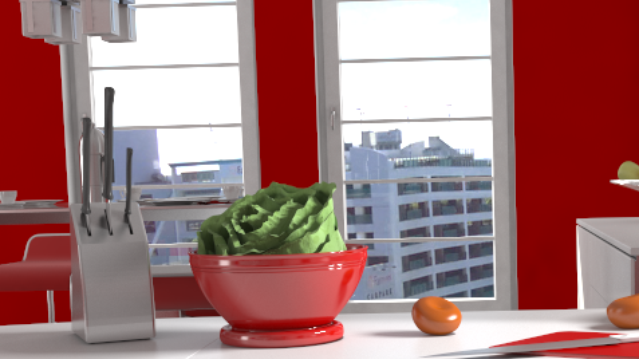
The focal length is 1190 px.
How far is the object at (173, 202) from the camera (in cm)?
390.6
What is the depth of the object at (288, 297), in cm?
153.0
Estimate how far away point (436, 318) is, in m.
1.53
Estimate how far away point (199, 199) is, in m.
4.42
